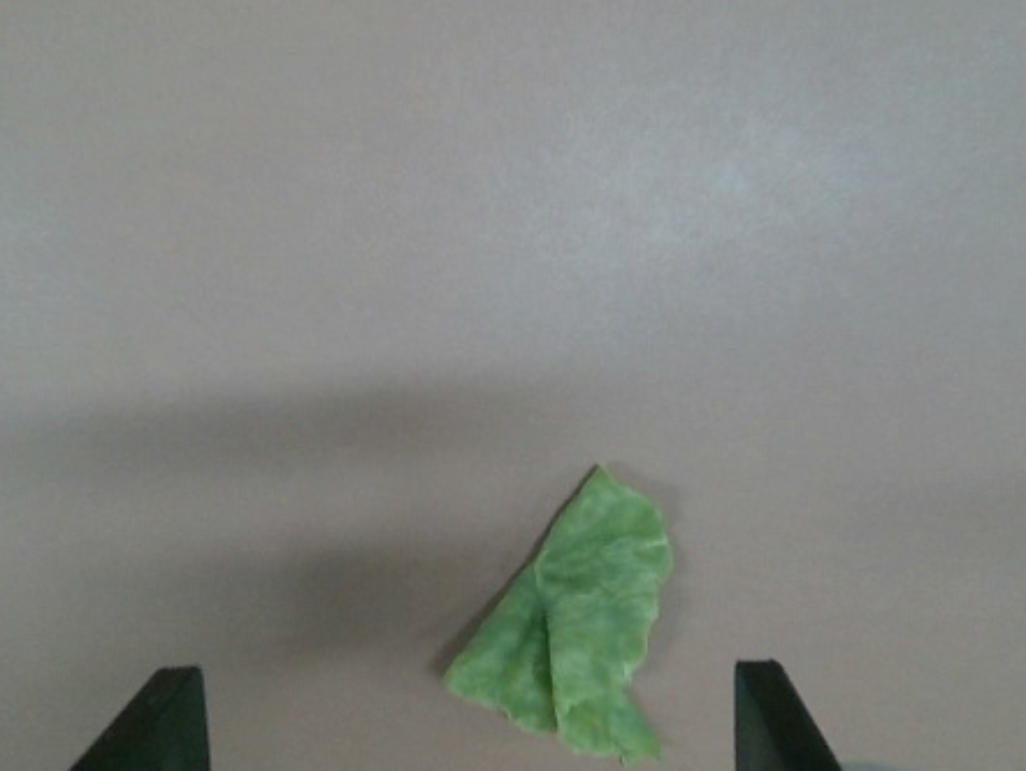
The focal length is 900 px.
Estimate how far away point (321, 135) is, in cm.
35.9
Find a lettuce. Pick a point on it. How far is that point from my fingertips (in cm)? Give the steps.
Where the fingertips would meet: at (472, 677), depth ~ 16.4 cm
Lettuce: at (574, 623), depth ~ 36.1 cm
Forward = object depth - fingertip depth = 36.1 - 16.4 = 19.7 cm
Right of the fingertips ~ 2.8 cm
Down from the fingertips ~ 5.0 cm
Straight-line distance = sqrt(forward**2 + right**2 + down**2) = sqrt(19.7**2 + 2.8**2 + 5.0**2) = 20.5 cm
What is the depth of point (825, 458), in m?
0.366
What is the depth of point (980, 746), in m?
0.374
